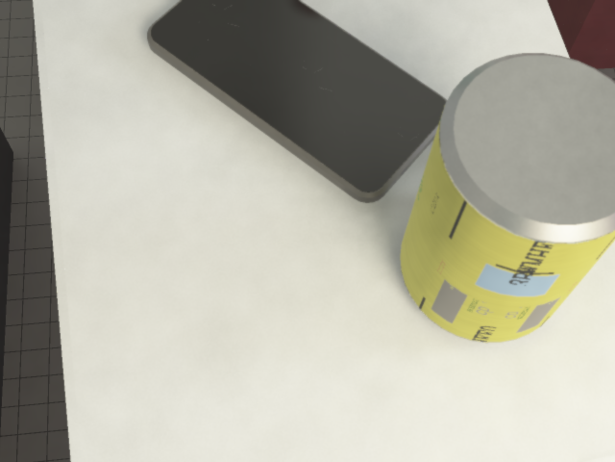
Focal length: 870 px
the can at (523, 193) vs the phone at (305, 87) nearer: The can.
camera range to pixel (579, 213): 27 cm.
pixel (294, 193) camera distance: 40 cm.
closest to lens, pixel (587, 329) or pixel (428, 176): Pixel (428, 176).
